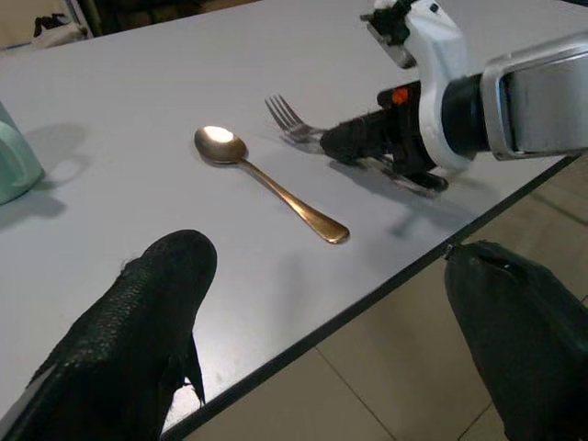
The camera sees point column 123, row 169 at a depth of 33 cm.
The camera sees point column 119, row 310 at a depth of 6 cm.
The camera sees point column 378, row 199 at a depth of 29 cm.
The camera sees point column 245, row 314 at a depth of 22 cm.
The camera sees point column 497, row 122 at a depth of 19 cm.
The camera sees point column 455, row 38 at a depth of 21 cm.
